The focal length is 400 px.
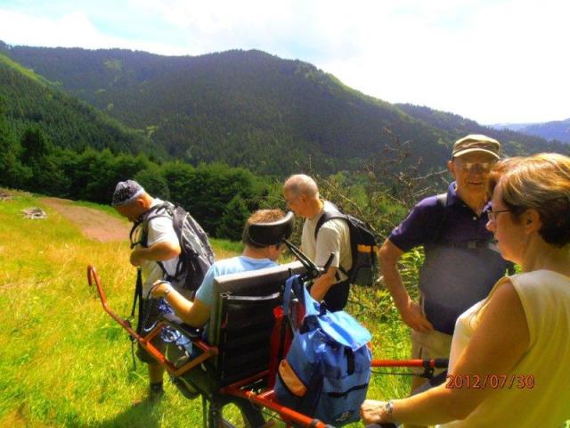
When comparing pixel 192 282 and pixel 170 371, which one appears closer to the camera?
pixel 170 371

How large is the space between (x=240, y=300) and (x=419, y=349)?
4.65 ft

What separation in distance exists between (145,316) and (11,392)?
1323 millimetres

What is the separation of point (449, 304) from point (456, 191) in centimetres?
75

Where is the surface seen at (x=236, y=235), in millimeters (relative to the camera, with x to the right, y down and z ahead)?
(-6356, 2858, 52719)

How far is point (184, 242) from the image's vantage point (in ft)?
11.3

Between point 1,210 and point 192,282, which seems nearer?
point 192,282

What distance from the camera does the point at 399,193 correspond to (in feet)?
23.8

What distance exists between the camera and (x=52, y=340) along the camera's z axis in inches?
184

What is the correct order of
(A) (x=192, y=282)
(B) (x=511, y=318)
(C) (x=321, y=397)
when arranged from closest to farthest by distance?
(B) (x=511, y=318)
(C) (x=321, y=397)
(A) (x=192, y=282)

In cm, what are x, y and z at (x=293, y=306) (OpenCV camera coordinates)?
(5, 49, 216)

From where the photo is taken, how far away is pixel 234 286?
2350 millimetres

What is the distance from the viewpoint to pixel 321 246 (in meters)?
3.55

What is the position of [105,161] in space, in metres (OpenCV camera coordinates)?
(-29.73, -8.63, 66.69)

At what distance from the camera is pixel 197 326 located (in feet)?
8.71

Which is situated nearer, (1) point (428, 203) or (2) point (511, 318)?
(2) point (511, 318)

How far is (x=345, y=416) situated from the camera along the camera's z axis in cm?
201

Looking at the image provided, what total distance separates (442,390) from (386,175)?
21.1 ft

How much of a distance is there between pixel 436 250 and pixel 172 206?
2222mm

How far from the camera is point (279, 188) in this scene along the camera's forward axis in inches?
732

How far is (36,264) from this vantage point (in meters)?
8.42

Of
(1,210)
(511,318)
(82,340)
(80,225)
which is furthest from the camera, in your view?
(80,225)

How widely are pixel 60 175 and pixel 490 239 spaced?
66.4 metres
